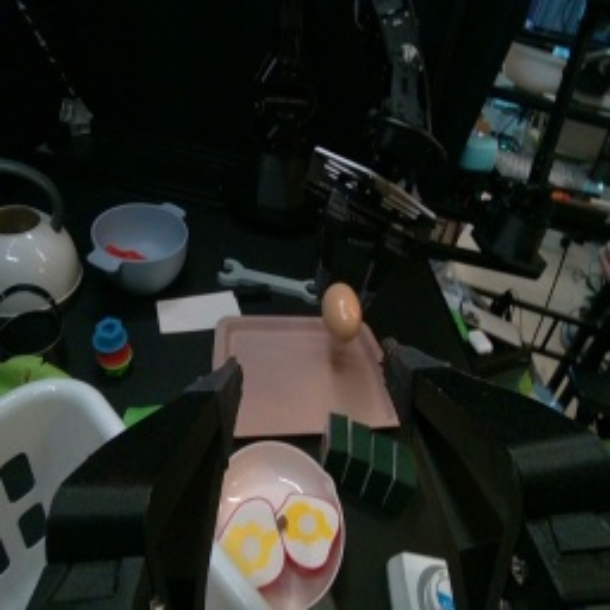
Prompt: Give the depth of pixel (x=258, y=194) relative to the camera. [m]
Response: 0.605 metres

Prompt: Find the depth of pixel (x=189, y=582). [m]
Response: 0.098 metres

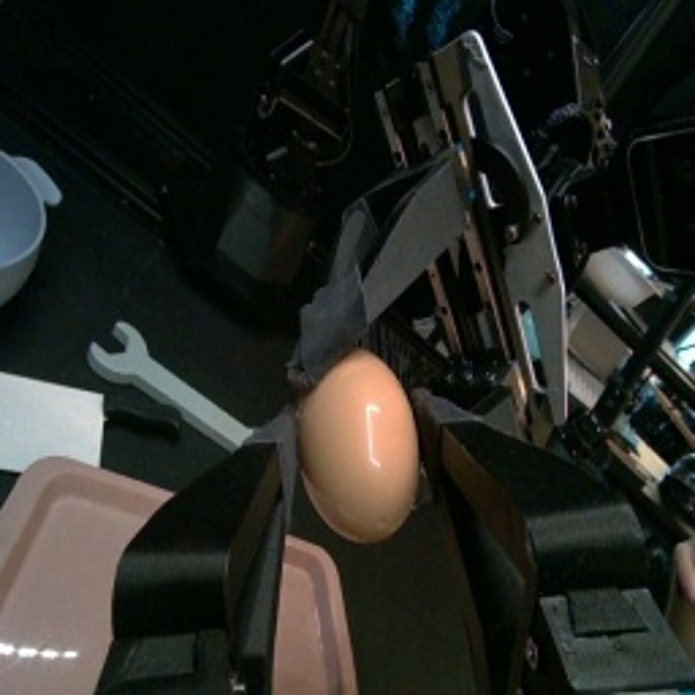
Prompt: Give the depth of pixel (x=612, y=593) relative to the camera. [m]
Response: 0.071 metres

Prompt: Find the depth of pixel (x=633, y=563). [m]
Response: 0.072 metres

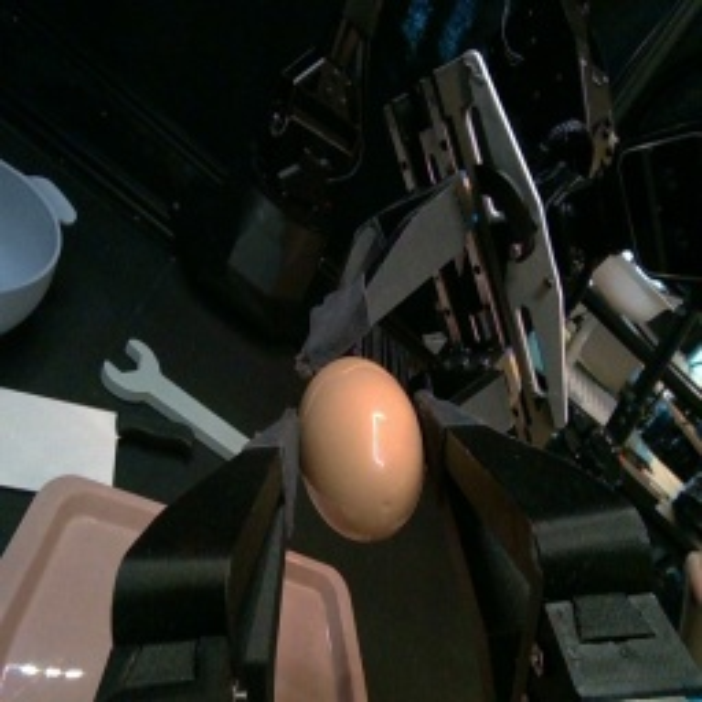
Prompt: Give the depth of pixel (x=141, y=648) relative to the camera. [m]
Response: 0.069 metres

Prompt: Find the depth of pixel (x=272, y=234). [m]
Response: 0.398 metres

